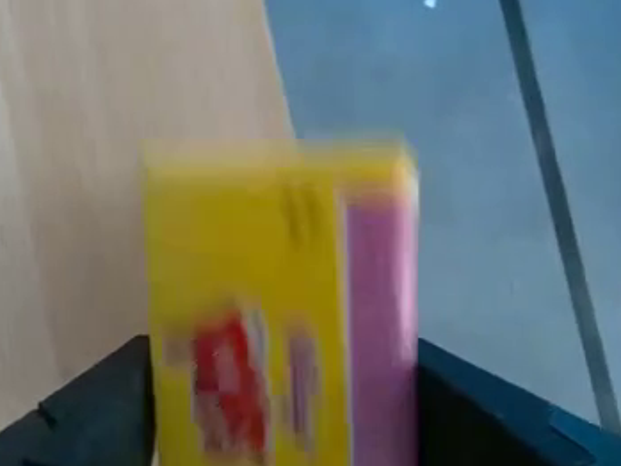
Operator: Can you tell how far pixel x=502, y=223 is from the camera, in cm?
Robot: That's 164.5 cm.
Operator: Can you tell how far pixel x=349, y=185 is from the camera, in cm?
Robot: That's 8.4 cm.
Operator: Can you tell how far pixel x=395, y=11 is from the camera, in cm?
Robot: That's 159.1 cm.
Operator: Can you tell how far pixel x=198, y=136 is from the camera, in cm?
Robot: That's 22.2 cm.
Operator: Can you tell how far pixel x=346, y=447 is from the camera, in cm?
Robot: That's 8.6 cm.
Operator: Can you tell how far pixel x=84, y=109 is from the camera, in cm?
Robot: That's 20.3 cm.
